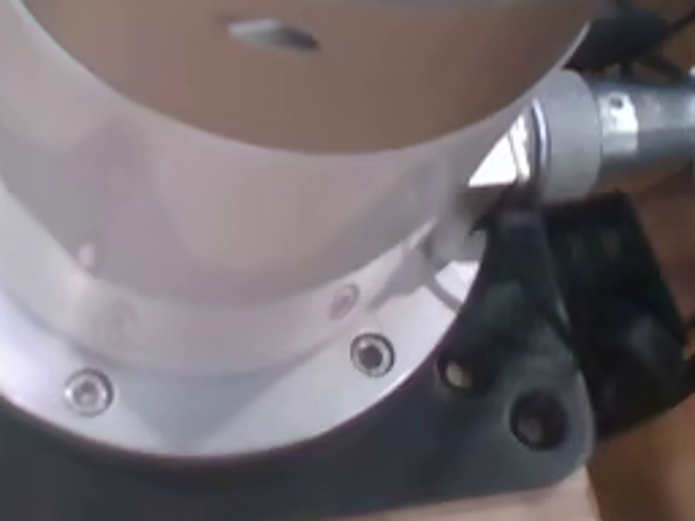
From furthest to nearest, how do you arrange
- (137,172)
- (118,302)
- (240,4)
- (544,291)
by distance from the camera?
(544,291)
(118,302)
(137,172)
(240,4)

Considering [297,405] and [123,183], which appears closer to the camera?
[123,183]

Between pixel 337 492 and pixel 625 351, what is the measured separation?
0.070 meters

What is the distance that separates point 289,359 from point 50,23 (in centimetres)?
8.6

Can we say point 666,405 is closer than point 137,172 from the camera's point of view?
No

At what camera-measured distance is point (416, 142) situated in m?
0.185

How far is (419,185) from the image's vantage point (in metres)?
0.199

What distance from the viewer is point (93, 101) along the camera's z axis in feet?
0.647

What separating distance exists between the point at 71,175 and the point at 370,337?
0.056 metres

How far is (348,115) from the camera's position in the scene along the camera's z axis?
0.582 feet

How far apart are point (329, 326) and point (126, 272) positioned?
3.3 cm

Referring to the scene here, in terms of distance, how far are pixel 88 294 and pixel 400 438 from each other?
0.272ft

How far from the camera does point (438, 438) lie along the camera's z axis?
0.315 meters

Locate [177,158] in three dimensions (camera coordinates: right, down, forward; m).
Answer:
(-0.020, -0.012, 0.196)

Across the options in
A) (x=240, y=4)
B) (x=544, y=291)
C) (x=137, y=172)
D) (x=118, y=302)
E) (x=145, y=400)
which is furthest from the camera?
(x=544, y=291)

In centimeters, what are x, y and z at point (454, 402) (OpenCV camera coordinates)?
(2.0, 2.7, 31.4)

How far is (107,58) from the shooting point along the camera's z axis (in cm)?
18.6

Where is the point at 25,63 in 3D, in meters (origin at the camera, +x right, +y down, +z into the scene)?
(-0.041, -0.025, 0.207)

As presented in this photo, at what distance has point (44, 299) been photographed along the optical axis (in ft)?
0.869

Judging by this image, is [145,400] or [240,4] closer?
[240,4]

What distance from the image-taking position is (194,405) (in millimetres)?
280

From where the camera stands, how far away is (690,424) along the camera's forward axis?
3.800 ft

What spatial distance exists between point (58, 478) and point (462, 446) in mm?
74
